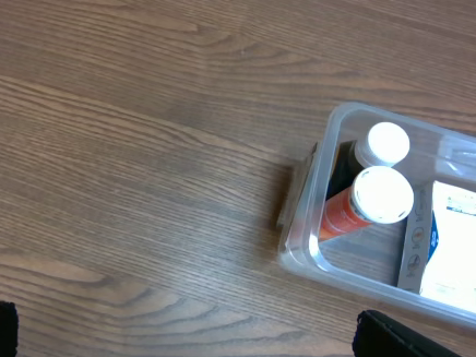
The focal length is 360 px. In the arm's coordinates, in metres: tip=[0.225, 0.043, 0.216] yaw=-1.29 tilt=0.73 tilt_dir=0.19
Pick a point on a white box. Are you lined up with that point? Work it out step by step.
White box: at (459, 269)
Spot straight below the gripper: (162, 305)
Offset right in the image ≈ 0.248 m
Offset up in the image ≈ 0.029 m
Image right, in the arm's axes = (cos(yaw), sin(yaw)) = (cos(-1.29), sin(-1.29)) = (0.277, -0.961)
Image up, in the arm's axes = (-sin(yaw), cos(yaw)) = (0.961, 0.277)
Move = offset right × image right + offset up × image up = 0.248 × (0.277, -0.961) + 0.029 × (0.961, 0.277) = (0.097, -0.230) m
New position = tip + move = (0.225, 0.043) + (0.097, -0.230) = (0.322, -0.187) m
Length of the move = √(0.097² + (-0.230)²) = 0.250 m
Lined up (within 0.02 m)? 0.250 ≥ 0.02, so no
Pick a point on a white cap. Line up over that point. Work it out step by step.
White cap: at (383, 146)
Spot straight below the gripper: (162, 305)
Offset right in the image ≈ 0.145 m
Offset up in the image ≈ 0.105 m
Image right, in the arm's axes = (cos(yaw), sin(yaw)) = (cos(-1.29), sin(-1.29)) = (0.277, -0.961)
Image up, in the arm's axes = (-sin(yaw), cos(yaw)) = (0.961, 0.277)
Move = offset right × image right + offset up × image up = 0.145 × (0.277, -0.961) + 0.105 × (0.961, 0.277) = (0.141, -0.110) m
New position = tip + move = (0.225, 0.043) + (0.141, -0.110) = (0.366, -0.067) m
Length of the move = √(0.141² + (-0.110)²) = 0.179 m
Lined up before moving (within 0.02 m)? 0.179 ≥ 0.02, so no
